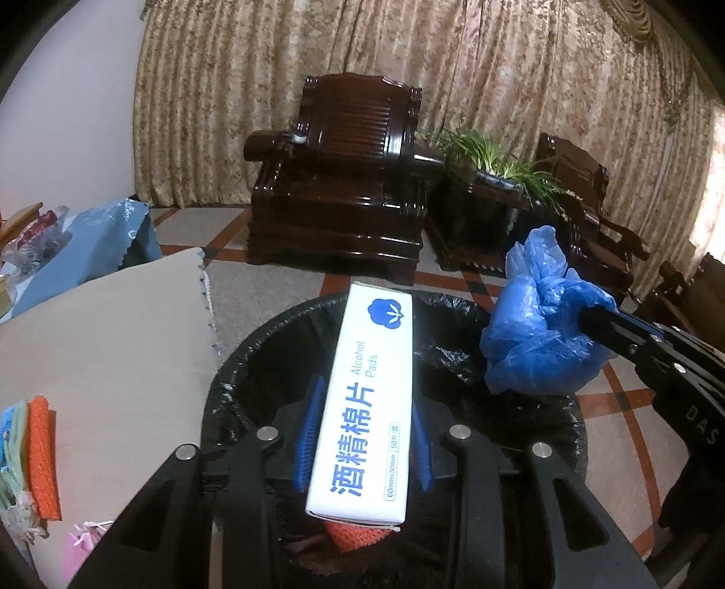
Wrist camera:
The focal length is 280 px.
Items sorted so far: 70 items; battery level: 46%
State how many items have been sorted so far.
So far, 70 items have been sorted.
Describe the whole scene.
A black gripper holds a white box with blue lettering above a bin lined with a black bag, while another robot arm on the right holds a crumpled blue plastic bag. A pale table with assorted items is on the left. Behind them are dark carved wooden chairs, a green plant and patterned curtains on a tiled floor.
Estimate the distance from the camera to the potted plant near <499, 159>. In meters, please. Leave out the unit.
1.226
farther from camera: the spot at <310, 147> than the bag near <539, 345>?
yes
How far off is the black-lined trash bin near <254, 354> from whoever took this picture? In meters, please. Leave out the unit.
0.233
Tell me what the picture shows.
The picture shows two robot grippers, one holding a white box and the other a blue plastic bag, by a black-lined bin in a room with dark wooden furniture.
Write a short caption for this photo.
A robot gripper holds a box of alcohol pads over a bin lined with a black bag.
